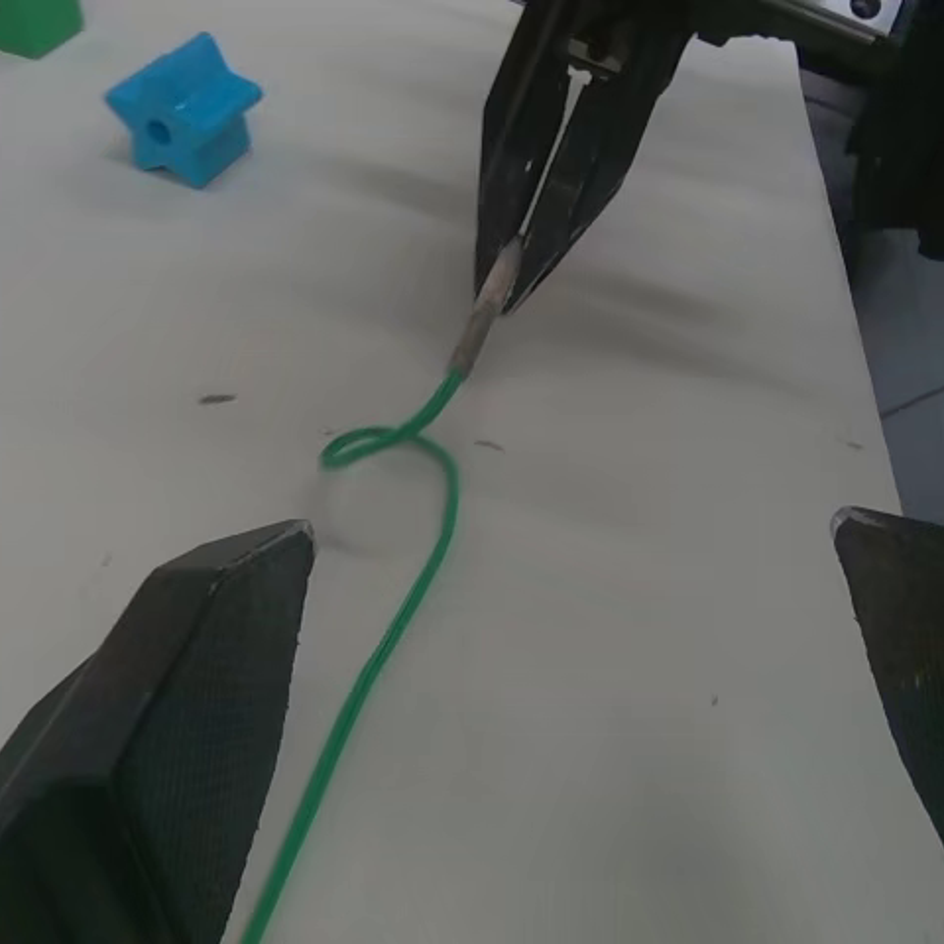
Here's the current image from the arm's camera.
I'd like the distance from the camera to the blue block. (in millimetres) ~204 millimetres.
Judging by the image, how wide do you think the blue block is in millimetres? ~38 millimetres.
